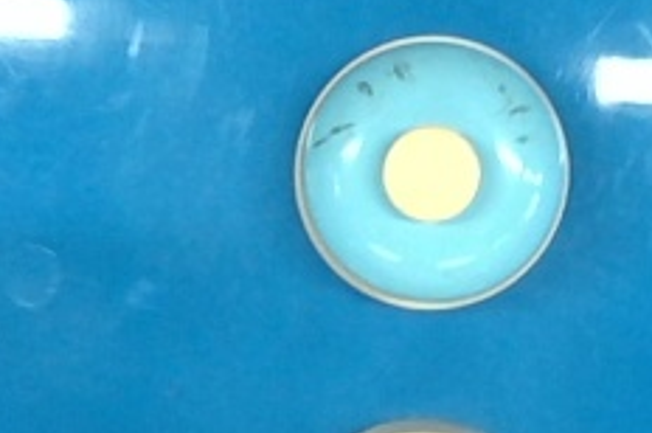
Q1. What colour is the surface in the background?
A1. Bright blue

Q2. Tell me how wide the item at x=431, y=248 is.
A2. Roughly 5.9 centimeters.

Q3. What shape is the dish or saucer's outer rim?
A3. Round, like a circle

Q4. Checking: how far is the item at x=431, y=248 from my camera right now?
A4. 23.2 centimeters from the camera.

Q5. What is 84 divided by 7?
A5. 84 divided by 7 is 12.

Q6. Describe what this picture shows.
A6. A shallow light turquoise dish with a pale yellow disc in its middle sits on a shiny blue surface, with the edge of another object just visible at the bottom.

